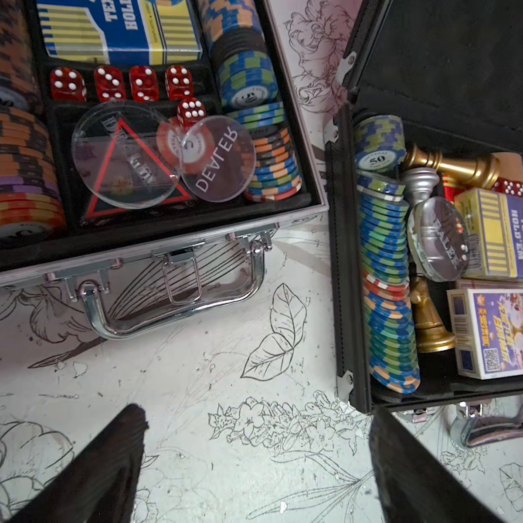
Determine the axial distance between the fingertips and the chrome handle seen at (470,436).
3.3 inches
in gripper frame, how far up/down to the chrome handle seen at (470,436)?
down: 5.4 inches
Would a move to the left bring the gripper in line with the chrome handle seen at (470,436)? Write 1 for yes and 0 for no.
0
